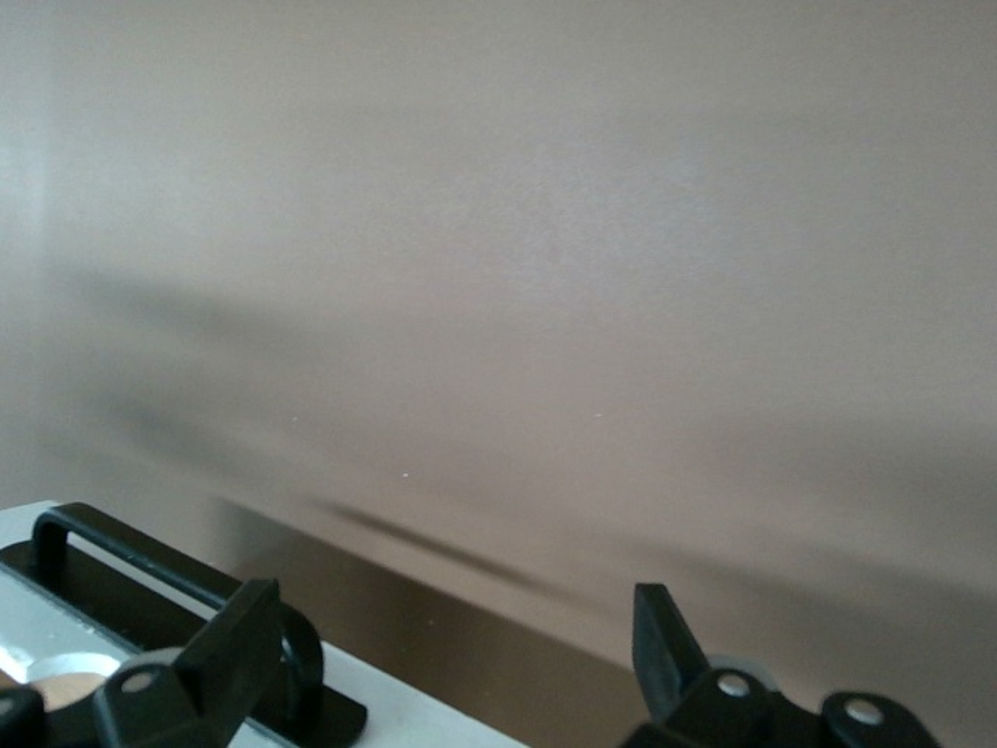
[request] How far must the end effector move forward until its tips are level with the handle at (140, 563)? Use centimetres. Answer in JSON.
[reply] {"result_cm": 6.7}
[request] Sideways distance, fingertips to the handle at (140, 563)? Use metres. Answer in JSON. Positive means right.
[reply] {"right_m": -0.129}
